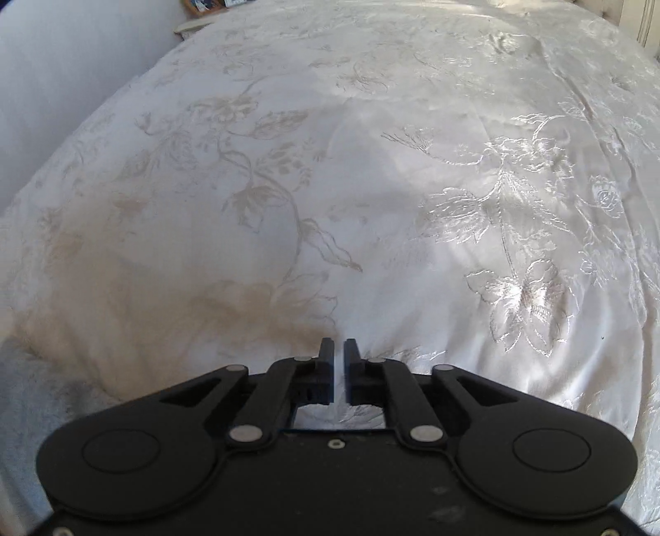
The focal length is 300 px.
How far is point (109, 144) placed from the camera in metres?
0.30

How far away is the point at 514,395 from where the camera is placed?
6.6 cm

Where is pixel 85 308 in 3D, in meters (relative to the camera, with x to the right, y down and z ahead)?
(-0.213, 0.033, 0.190)

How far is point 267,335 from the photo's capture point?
0.572 ft

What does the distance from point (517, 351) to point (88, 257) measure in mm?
350

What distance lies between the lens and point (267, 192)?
0.750 feet

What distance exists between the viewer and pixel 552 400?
5.43 inches

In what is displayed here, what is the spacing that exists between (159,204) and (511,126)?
355mm

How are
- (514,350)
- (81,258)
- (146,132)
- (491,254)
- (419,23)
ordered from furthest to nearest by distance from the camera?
(419,23)
(146,132)
(81,258)
(491,254)
(514,350)

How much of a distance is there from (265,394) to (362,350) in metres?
0.10

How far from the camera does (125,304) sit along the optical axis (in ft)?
0.62

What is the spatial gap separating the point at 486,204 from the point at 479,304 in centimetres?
8.2

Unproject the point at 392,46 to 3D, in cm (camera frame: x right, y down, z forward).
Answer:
(8.6, -35.3, 38.5)

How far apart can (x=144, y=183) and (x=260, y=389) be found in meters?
0.28

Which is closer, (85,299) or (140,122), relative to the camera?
(85,299)

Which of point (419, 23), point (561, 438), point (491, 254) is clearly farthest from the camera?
point (419, 23)

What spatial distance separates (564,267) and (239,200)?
25.2 centimetres

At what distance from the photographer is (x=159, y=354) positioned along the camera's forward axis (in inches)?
6.73

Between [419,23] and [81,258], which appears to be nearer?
[81,258]

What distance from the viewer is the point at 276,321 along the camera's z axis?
0.584 ft

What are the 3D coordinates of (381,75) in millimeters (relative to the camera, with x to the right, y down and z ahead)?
(53, -241, 322)

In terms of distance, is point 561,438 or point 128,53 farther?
point 128,53

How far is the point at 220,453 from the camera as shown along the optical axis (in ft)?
0.16
